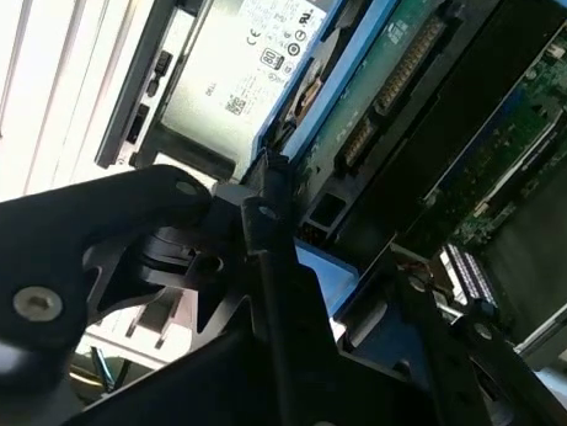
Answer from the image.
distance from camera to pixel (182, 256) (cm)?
10.8
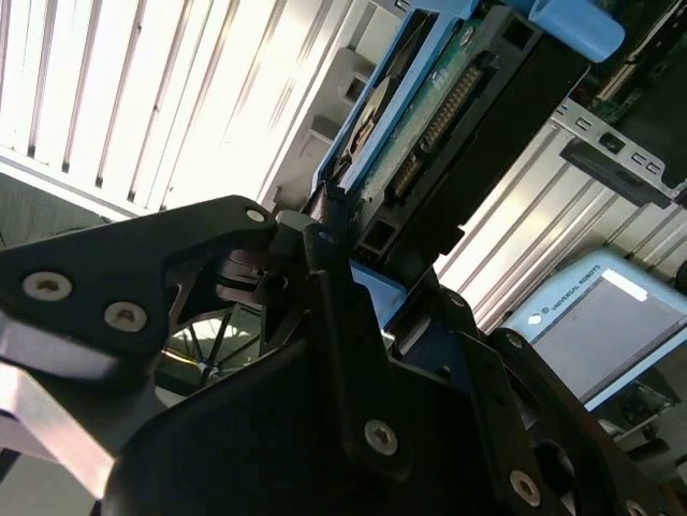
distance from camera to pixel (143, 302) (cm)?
7.1
